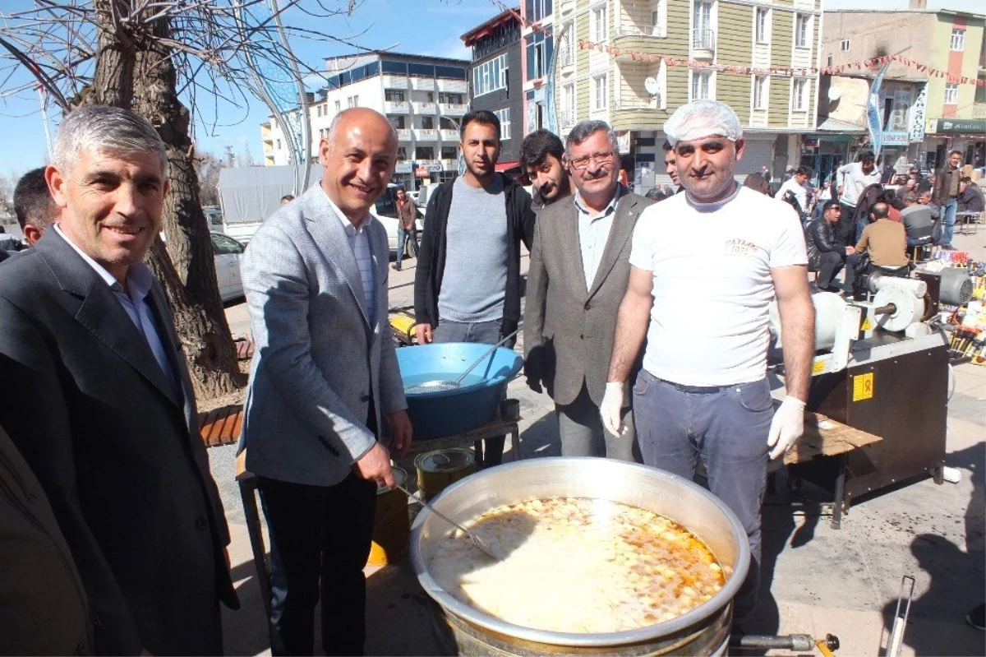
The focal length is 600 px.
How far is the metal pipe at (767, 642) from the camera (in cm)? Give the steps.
Endpoints: (729, 642), (815, 642)
Real span ≈ 30.1 cm
Span in the image = 815 − 729 = 86 px
Depth = focal length × real span / span in the image = 600 × 30.1 / 86 = 210.0 cm
